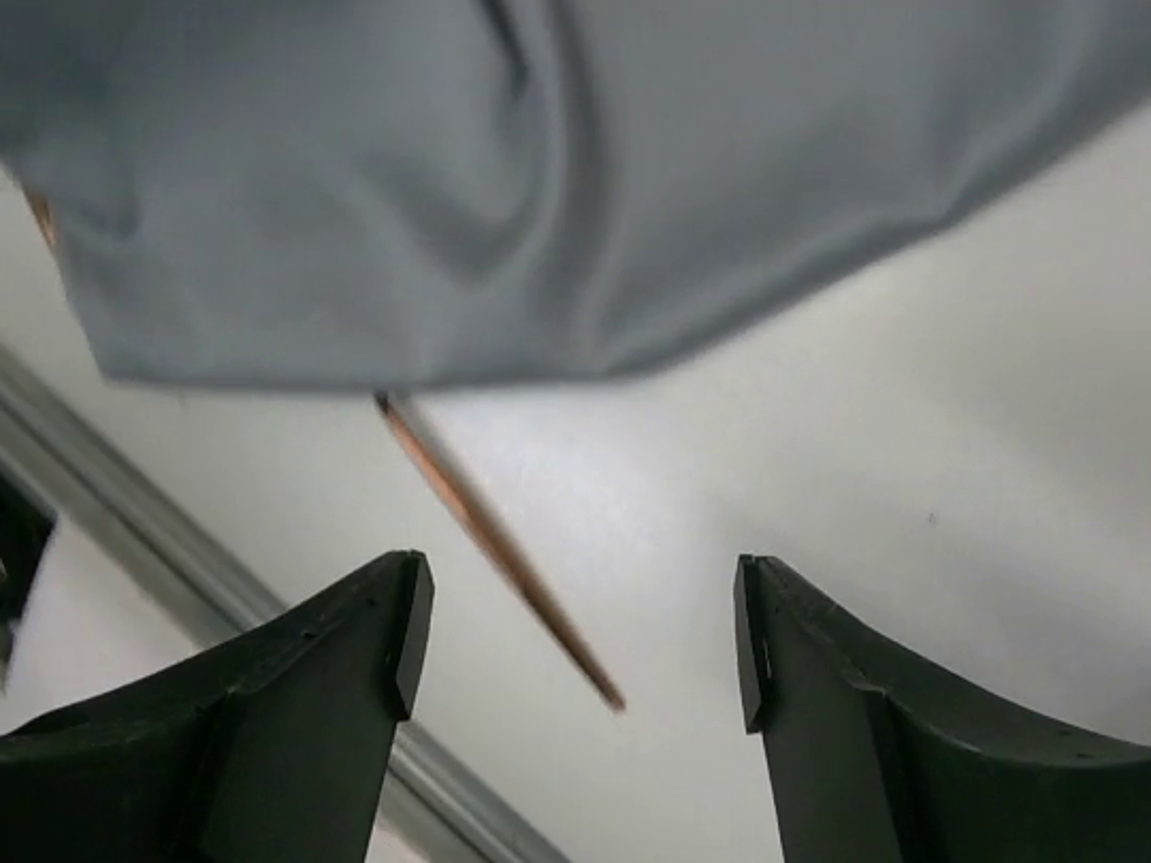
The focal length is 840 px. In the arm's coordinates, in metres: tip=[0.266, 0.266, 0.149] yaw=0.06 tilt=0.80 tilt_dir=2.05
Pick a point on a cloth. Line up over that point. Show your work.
Cloth: at (550, 150)
Spot straight below the gripper: (754, 464)
Gap right in the image ~ -0.068 m
Gap up in the image ~ 0.101 m
Image right, in the arm's axes = (cos(yaw), sin(yaw)) = (cos(0.06), sin(0.06)) = (0.998, 0.060)
Image up, in the arm's axes = (-sin(yaw), cos(yaw)) = (-0.060, 0.998)
Move = gap right * image right + gap up * image up = -0.068 * (0.998, 0.060) + 0.101 * (-0.060, 0.998) = (-0.074, 0.097) m
Goal = tip + move = (0.266, 0.266) + (-0.074, 0.097) = (0.192, 0.363) m
Distance to move = sqrt((-0.074)**2 + 0.097**2) = 0.122 m
Lined up before the move (within 0.02 m)? 0.122 >= 0.02, so no
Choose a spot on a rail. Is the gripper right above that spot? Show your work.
Rail: at (169, 538)
Spot straight below the gripper: (754, 464)
Gap right in the image ~ -0.271 m
Gap up in the image ~ -0.053 m
Image right, in the arm's axes = (cos(yaw), sin(yaw)) = (cos(0.06), sin(0.06)) = (0.998, 0.060)
Image up, in the arm's axes = (-sin(yaw), cos(yaw)) = (-0.060, 0.998)
Move = gap right * image right + gap up * image up = -0.271 * (0.998, 0.060) + (-0.053) * (-0.060, 0.998) = (-0.267, -0.069) m
Goal = tip + move = (0.266, 0.266) + (-0.267, -0.069) = (-0.001, 0.197) m
Distance to move = sqrt((-0.267)**2 + (-0.069)**2) = 0.276 m
Lined up (within 0.02 m)? 0.276 >= 0.02, so no
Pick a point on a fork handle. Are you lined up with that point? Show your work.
Fork handle: at (497, 546)
Spot straight below the gripper: (754, 464)
Gap right in the image ~ -0.096 m
Gap up in the image ~ -0.037 m
Image right, in the arm's axes = (cos(yaw), sin(yaw)) = (cos(0.06), sin(0.06)) = (0.998, 0.060)
Image up, in the arm's axes = (-sin(yaw), cos(yaw)) = (-0.060, 0.998)
Move = gap right * image right + gap up * image up = -0.096 * (0.998, 0.060) + (-0.037) * (-0.060, 0.998) = (-0.094, -0.043) m
Goal = tip + move = (0.266, 0.266) + (-0.094, -0.043) = (0.172, 0.223) m
Distance to move = sqrt((-0.094)**2 + (-0.043)**2) = 0.103 m
Lined up (within 0.02 m)? 0.103 >= 0.02, so no
